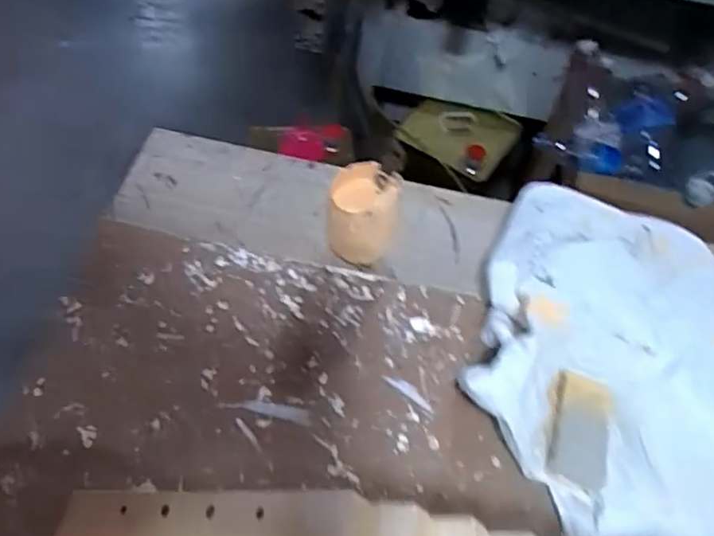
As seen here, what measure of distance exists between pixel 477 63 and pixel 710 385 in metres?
1.130

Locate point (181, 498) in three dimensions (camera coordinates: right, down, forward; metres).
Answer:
(-0.092, 0.120, 0.338)

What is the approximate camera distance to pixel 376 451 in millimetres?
431

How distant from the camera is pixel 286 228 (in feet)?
1.750

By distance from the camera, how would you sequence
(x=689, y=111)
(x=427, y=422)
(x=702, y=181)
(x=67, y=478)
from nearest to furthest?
(x=67, y=478) < (x=427, y=422) < (x=702, y=181) < (x=689, y=111)

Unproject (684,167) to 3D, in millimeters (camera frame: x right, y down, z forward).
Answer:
(649, -202, 1269)

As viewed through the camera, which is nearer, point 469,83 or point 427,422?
point 427,422

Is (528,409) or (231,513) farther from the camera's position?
(528,409)

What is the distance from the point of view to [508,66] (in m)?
1.412

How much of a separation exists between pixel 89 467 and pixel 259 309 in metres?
0.154

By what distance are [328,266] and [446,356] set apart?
11.6 cm

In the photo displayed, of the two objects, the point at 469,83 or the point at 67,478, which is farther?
the point at 469,83

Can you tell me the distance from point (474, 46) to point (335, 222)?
108.2 cm

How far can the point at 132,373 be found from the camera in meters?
0.442

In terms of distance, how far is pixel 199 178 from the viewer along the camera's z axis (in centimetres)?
55.9

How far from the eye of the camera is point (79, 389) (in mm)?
432

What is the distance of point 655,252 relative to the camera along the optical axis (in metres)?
0.537

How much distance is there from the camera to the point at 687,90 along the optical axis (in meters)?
1.323

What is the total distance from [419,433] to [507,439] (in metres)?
0.061

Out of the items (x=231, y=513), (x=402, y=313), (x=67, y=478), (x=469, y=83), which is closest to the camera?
(x=231, y=513)

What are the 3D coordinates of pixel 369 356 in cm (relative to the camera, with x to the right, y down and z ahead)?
(0.9, 6.4, 47.1)

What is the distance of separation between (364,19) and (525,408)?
1.180 m

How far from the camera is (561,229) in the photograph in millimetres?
537
